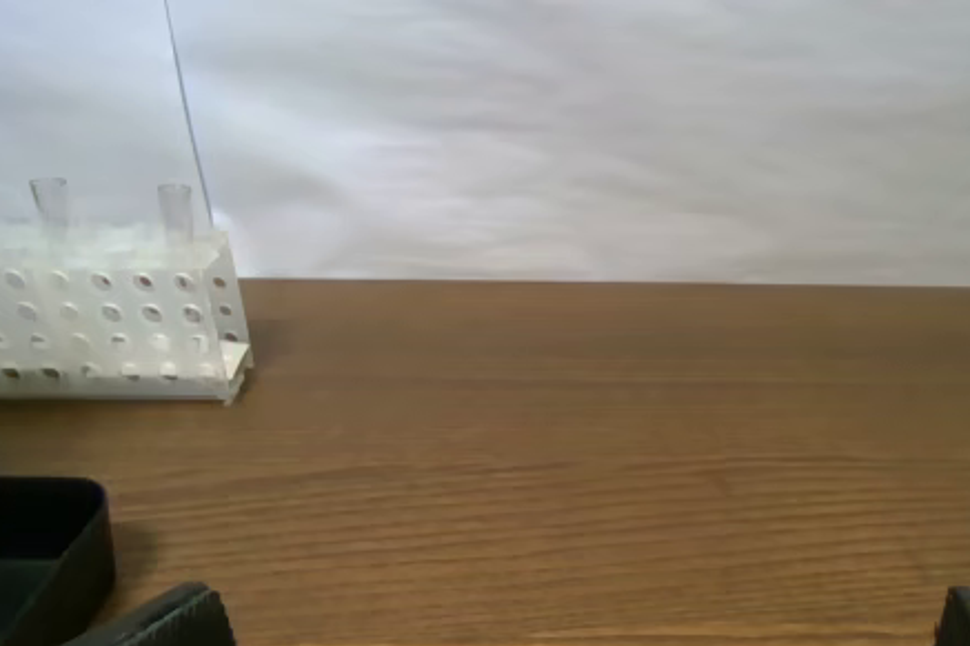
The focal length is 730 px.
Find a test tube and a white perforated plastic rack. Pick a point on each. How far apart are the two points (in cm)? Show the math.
Test tube: pixel (176, 200), depth ≈ 54.0 cm
White perforated plastic rack: pixel (92, 311), depth ≈ 41.2 cm
Gap across the image ≈ 10.2 cm
Depth gap = 54.0 - 41.2 = 12.8 cm
Straight-line distance = √(gap across the image² + depth gap²) = √(10.2² + 12.8²) = 16.4 cm
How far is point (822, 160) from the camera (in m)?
0.608
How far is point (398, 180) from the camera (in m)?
0.578
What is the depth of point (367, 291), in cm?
59.2
